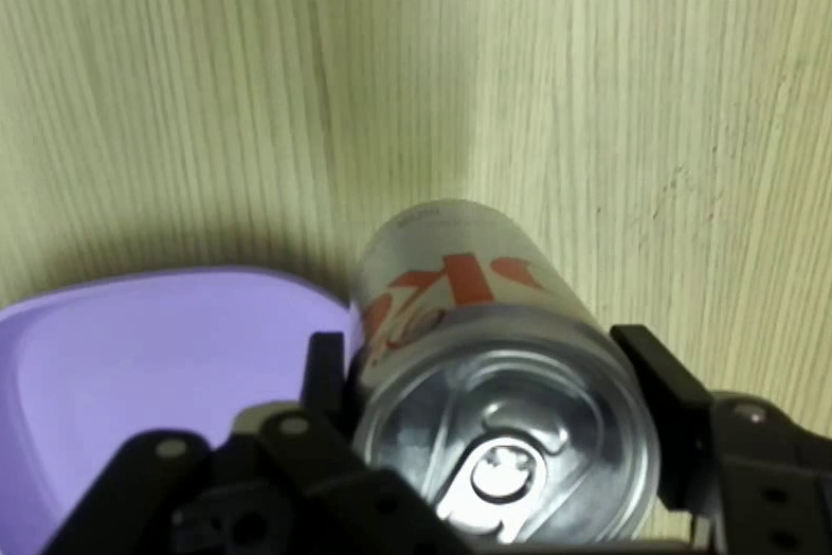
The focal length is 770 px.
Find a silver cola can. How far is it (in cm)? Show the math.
Position in the image: (487, 339)
Edges: (359, 369), (634, 373)
Size in pixels = √((634 - 359)² + (373 - 369)²) = 275 px
Actual size ≈ 4.9 cm
Distance from the camera = focal length · actual size / size in pixels = 770 · 4.9 / 275 = 13.7 cm
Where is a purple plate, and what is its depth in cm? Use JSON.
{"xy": [159, 383], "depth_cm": 33.0}
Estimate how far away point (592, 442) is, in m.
0.14
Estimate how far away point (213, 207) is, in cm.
29.8
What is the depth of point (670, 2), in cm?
26.3
